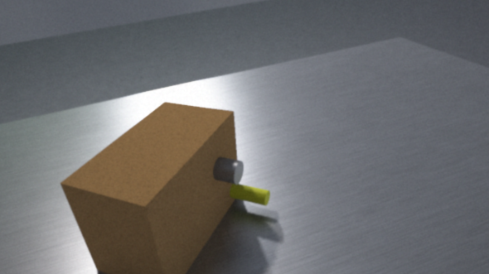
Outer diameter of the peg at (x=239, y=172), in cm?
1.7
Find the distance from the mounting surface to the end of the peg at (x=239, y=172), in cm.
1.6
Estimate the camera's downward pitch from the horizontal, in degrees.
31
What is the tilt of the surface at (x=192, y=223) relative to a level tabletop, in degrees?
90
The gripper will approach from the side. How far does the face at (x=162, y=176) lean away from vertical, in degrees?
90
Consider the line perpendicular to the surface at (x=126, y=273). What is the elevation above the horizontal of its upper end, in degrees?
0
